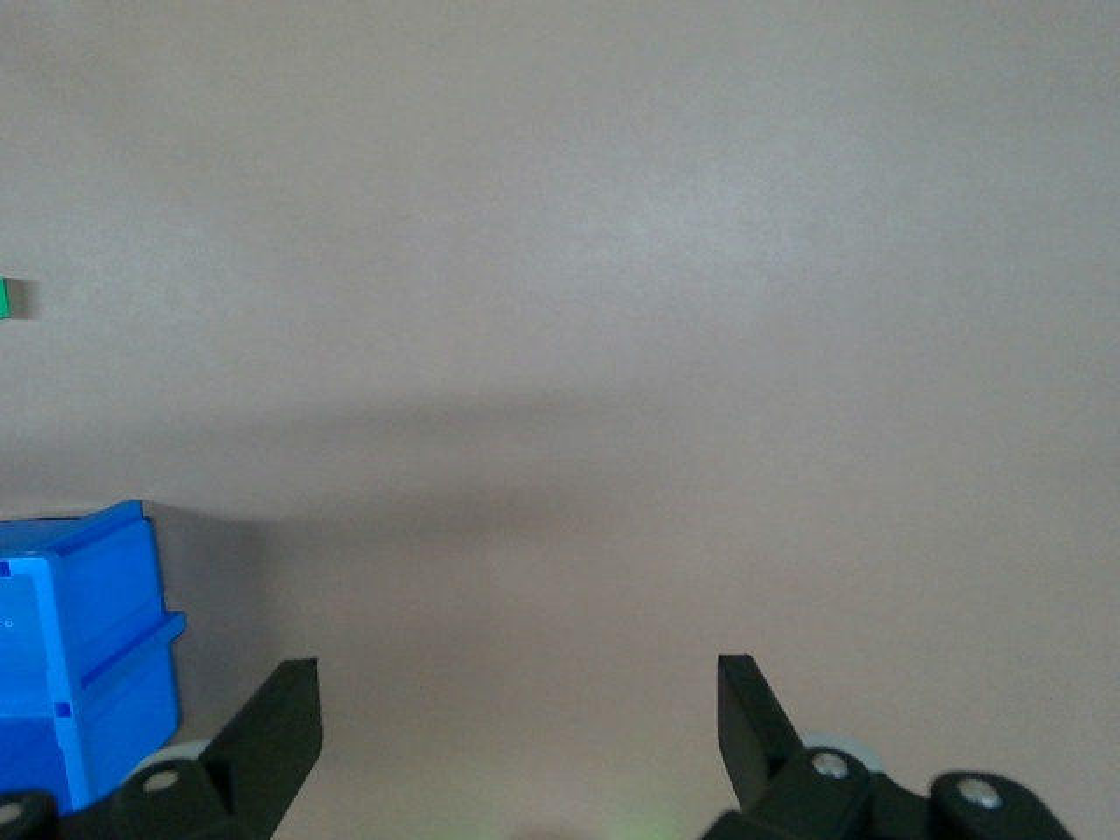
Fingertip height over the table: 46 centimetres
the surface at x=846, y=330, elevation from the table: 0 centimetres
